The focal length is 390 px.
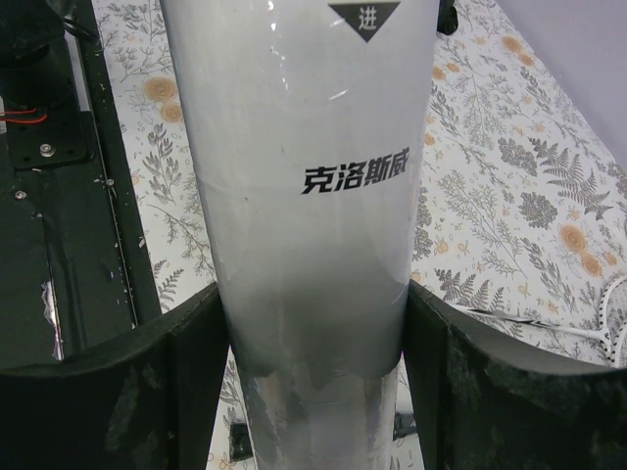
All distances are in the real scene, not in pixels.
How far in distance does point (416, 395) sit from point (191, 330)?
0.235 ft

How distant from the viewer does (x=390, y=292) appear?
10.5cm

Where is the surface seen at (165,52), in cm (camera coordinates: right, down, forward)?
(-20.1, -24.7, 50.2)

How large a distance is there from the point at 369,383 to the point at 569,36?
2.509 feet

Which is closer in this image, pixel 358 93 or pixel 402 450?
pixel 358 93

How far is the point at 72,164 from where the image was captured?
0.41 metres

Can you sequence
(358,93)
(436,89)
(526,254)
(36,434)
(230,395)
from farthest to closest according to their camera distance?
(436,89) → (526,254) → (230,395) → (358,93) → (36,434)

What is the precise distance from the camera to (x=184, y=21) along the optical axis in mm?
70

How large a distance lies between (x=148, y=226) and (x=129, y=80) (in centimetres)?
20.6

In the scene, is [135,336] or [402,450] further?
[402,450]

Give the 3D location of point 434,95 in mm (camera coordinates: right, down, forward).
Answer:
(178, -218, 580)

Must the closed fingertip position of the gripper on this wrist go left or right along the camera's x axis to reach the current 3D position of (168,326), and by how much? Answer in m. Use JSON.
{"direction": "left", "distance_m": 0.035}

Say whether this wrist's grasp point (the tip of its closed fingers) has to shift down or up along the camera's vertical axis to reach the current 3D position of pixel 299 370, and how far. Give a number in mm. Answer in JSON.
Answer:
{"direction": "down", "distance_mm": 17}

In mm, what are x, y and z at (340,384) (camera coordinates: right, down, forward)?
(7, 42, 111)

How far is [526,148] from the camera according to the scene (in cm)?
57.5

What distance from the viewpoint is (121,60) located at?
19.00 inches

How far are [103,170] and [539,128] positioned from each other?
0.62 meters

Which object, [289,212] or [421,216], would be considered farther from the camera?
[421,216]

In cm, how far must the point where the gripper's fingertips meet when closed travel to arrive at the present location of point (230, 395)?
24.6

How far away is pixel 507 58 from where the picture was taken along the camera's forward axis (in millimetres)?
663

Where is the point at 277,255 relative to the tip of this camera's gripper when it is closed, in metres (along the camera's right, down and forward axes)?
(-0.007, -0.016, -0.061)

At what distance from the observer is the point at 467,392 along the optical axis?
79mm

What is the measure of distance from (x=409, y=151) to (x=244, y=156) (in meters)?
0.04

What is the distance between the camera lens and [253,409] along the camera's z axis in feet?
0.42

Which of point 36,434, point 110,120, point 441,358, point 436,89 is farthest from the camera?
point 436,89

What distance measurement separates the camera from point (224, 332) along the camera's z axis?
132mm

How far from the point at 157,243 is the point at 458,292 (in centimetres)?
33.6
